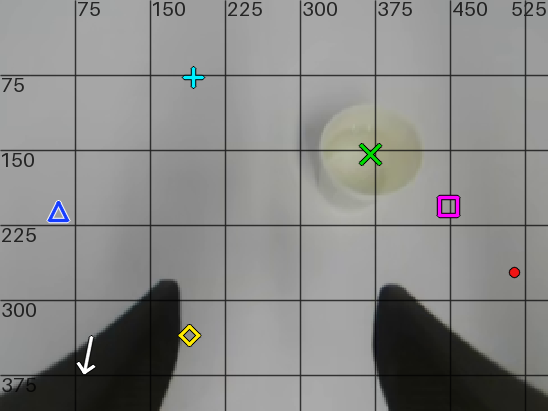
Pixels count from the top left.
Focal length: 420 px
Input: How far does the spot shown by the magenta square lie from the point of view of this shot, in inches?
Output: 15.0 inches.
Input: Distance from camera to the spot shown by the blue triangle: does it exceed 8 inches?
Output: Yes.
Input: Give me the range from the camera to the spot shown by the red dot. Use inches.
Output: 14.3 inches.
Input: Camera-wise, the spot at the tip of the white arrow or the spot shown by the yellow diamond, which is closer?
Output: The spot at the tip of the white arrow.
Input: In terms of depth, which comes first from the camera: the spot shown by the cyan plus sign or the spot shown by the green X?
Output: The spot shown by the green X.
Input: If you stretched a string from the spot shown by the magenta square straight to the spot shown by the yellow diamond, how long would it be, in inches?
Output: 9.9 inches.
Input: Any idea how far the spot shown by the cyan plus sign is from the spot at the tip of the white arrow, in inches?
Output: 14.9 inches.
